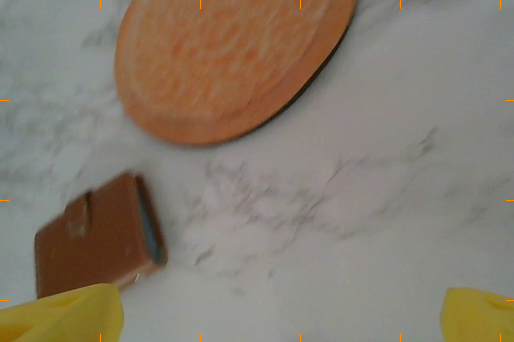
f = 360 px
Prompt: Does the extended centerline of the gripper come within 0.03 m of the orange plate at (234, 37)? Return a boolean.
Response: false

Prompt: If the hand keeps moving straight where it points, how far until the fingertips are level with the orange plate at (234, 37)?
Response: about 0.209 m

